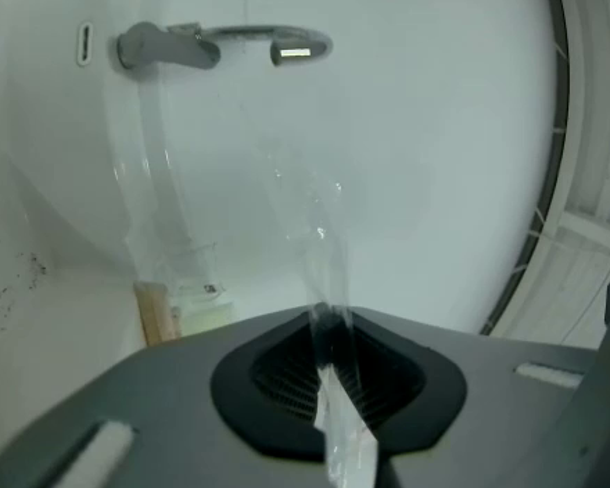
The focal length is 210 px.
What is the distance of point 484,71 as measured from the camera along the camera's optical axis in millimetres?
364

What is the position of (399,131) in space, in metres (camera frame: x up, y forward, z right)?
(0.239, 0.376, 0.202)

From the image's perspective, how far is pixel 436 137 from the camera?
415mm

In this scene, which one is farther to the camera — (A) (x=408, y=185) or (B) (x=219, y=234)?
(A) (x=408, y=185)

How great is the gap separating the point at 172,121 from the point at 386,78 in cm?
39.3

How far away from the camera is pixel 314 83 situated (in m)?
0.287

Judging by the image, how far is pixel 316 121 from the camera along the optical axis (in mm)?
320

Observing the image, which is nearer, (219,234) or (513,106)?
(219,234)

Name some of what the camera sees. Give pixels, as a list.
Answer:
- small packet [169,307]
- plastic bag [326,268]

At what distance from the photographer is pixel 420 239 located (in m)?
0.556

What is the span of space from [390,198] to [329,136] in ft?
0.694

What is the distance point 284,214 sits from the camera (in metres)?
0.384

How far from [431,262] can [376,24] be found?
2.255ft

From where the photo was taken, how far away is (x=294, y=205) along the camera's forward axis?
1.248 ft

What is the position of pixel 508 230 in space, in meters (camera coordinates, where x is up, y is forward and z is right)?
(0.026, 0.815, 1.058)

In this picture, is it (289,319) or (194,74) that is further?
(194,74)

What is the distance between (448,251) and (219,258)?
711 millimetres

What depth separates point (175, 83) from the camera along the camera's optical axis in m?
0.229
